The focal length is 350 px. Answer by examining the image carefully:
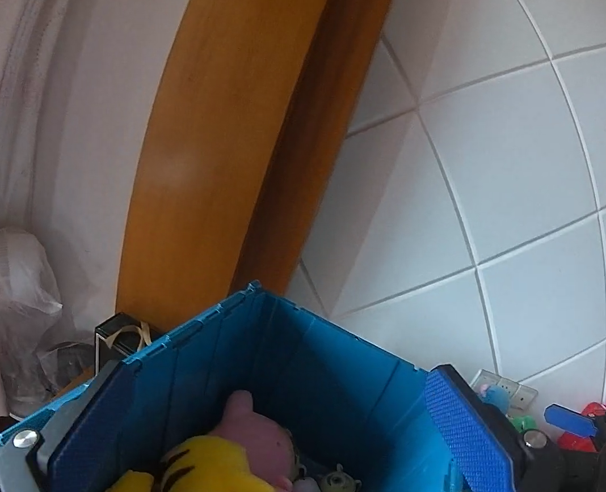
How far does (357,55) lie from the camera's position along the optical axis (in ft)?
2.071

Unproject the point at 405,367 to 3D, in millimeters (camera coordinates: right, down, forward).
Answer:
(174, 200, 539)

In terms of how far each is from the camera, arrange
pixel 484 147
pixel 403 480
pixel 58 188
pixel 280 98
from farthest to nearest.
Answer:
pixel 58 188
pixel 484 147
pixel 280 98
pixel 403 480

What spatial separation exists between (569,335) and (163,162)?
47.21 inches

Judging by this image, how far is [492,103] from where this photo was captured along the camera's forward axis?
27.52 inches

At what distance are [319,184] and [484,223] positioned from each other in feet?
1.389

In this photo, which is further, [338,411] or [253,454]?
[338,411]

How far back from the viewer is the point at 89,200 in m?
0.968

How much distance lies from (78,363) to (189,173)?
85.8cm

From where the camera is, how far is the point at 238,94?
0.649 m

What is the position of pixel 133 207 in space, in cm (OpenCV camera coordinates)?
(-40.1, -9.6, 75.6)

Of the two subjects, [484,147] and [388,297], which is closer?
[484,147]

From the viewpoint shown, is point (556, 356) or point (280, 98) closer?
point (280, 98)

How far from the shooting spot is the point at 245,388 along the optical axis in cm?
63.3

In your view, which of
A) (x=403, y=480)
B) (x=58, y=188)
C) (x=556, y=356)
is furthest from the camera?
(x=58, y=188)

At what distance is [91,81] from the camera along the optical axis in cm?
86.3

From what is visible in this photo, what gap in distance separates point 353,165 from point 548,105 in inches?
21.67

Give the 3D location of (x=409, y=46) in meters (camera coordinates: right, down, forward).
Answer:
(0.260, -0.474, 0.702)

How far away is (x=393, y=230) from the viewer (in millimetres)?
824

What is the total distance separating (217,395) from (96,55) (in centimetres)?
104.2

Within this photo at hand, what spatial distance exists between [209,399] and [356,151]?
24.14 inches

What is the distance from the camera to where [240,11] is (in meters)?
0.598

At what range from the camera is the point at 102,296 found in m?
1.051
